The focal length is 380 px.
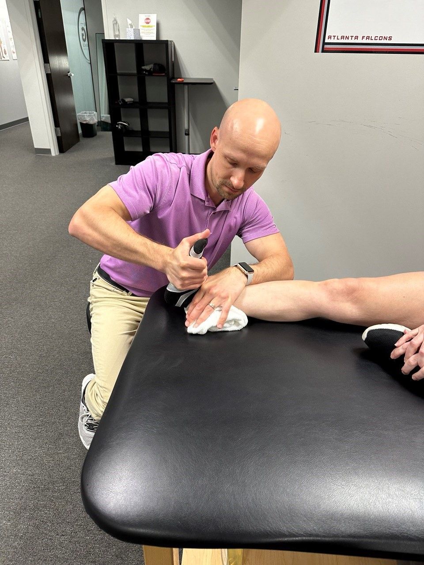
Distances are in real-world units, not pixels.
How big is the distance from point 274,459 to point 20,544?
94 cm

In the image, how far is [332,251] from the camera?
1.94 metres

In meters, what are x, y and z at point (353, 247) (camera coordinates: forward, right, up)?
(1.90, 0.70, 0.17)

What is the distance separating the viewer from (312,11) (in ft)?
4.87

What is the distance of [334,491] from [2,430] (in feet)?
4.29

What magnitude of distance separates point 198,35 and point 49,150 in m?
2.30

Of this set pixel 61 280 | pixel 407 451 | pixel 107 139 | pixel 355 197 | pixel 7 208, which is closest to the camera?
pixel 407 451

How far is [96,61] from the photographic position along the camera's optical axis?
21.9 feet

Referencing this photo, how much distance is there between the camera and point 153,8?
4.27 meters

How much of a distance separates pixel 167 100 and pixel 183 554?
461 cm

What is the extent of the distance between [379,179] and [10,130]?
21.4 ft

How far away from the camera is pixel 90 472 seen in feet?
1.82

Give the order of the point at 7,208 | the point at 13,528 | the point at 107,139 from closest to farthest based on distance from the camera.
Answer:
the point at 13,528 < the point at 7,208 < the point at 107,139

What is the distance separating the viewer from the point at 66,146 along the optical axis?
5160 mm

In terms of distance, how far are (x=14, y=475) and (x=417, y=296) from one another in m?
1.32

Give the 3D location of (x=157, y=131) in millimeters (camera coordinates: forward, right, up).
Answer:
(4797, -677, 1886)

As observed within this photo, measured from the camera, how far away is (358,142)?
1673 mm

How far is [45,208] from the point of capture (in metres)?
3.40

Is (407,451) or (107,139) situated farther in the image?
(107,139)

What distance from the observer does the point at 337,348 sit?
2.78ft

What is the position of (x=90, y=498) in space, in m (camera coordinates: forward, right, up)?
(0.53, -0.17, -0.30)

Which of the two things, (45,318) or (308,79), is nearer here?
(308,79)

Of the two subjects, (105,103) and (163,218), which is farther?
(105,103)
